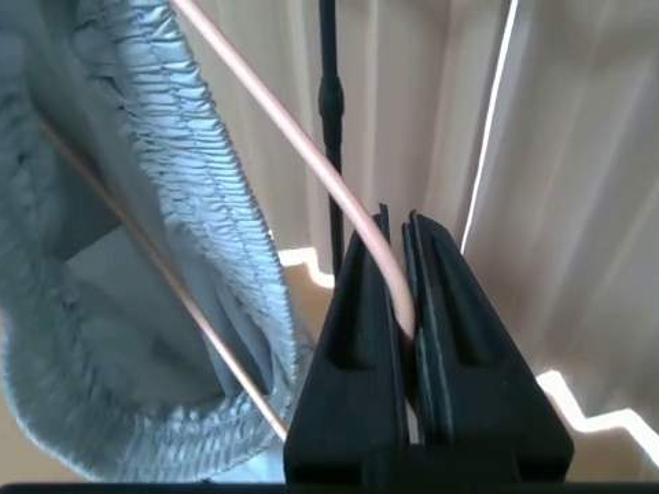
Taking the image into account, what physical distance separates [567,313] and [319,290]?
0.67 meters

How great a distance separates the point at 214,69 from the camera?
98.0cm

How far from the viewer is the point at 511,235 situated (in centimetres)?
81.4

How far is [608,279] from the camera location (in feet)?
2.50

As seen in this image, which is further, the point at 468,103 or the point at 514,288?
the point at 514,288

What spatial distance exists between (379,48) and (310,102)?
195mm

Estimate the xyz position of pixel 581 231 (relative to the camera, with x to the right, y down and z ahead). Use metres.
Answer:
(0.433, -0.027, 0.727)

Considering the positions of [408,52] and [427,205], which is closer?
[408,52]

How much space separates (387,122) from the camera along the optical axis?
2.590ft

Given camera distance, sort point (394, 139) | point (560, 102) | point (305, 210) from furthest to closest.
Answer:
point (305, 210)
point (394, 139)
point (560, 102)

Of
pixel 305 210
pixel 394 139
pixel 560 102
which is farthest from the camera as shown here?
pixel 305 210

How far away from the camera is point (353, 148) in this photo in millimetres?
892

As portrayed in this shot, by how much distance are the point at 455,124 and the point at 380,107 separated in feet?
0.45

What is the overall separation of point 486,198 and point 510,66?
0.807ft

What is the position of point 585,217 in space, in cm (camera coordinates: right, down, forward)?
(42.8, -4.9, 70.6)

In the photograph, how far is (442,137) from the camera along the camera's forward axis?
29.49 inches

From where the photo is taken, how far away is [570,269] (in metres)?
0.80

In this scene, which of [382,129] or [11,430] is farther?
[11,430]

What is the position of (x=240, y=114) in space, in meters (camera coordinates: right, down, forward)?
(-0.189, -0.287, 0.982)

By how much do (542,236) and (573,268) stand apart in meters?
0.09

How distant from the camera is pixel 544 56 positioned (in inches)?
22.64

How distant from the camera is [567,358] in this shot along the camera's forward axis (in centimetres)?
96.7

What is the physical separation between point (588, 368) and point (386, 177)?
0.63 m
